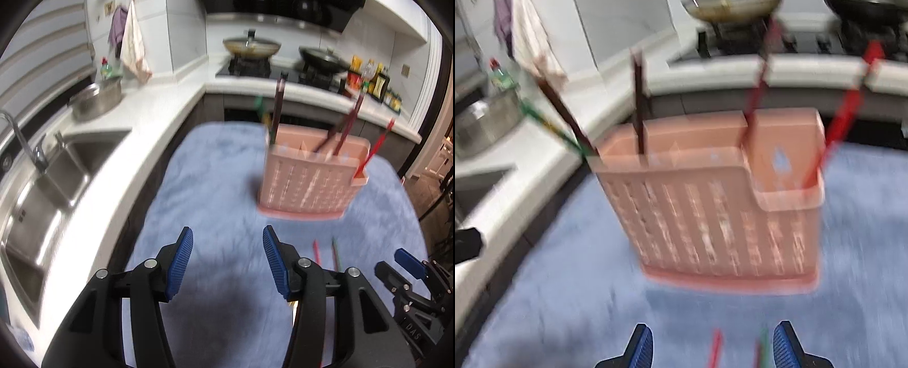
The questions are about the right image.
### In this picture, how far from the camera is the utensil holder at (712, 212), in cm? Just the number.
24.3

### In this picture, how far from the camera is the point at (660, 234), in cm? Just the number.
28.0

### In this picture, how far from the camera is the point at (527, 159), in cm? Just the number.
58.9

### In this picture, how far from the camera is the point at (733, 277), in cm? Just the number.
28.4

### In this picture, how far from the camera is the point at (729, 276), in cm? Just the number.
28.6

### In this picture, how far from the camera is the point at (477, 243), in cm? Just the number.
16.3

